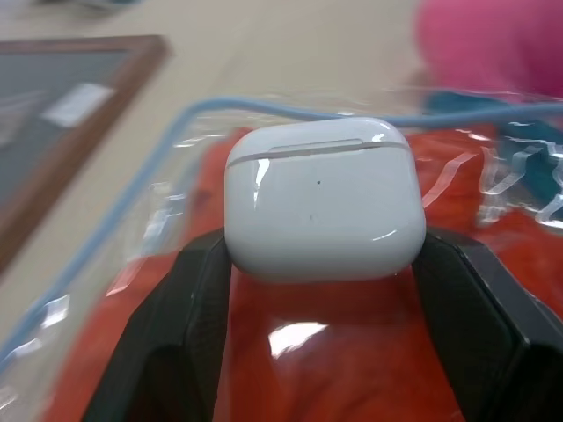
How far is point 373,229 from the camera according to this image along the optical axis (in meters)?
0.083

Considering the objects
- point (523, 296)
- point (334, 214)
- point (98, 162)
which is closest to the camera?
point (523, 296)

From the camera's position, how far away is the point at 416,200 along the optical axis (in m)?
0.088

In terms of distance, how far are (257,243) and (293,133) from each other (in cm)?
3.5

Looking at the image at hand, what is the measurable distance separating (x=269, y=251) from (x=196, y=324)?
2.8 cm

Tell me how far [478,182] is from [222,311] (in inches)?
3.63

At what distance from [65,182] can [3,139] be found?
79mm

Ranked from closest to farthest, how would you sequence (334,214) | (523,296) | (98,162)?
1. (523,296)
2. (334,214)
3. (98,162)

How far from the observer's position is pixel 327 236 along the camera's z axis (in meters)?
0.084

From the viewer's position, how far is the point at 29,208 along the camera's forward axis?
0.215 m

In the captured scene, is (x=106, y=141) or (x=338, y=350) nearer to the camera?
(x=338, y=350)

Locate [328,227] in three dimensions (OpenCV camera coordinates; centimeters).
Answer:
(1.1, 0.4, 8.4)

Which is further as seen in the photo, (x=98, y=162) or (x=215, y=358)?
(x=98, y=162)

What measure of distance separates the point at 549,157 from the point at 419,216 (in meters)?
0.067

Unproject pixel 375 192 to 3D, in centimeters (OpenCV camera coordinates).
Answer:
(2.4, -0.5, 8.7)

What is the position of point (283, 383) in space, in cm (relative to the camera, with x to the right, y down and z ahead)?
(0.1, 4.6, 9.2)

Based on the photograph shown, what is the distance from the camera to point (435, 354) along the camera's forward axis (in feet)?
0.283

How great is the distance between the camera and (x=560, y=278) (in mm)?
92

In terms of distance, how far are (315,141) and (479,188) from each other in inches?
2.34

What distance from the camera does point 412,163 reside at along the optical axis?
9.3 cm

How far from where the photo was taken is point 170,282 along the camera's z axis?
7.0 centimetres

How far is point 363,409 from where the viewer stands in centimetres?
8.4

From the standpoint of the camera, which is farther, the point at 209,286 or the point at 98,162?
the point at 98,162
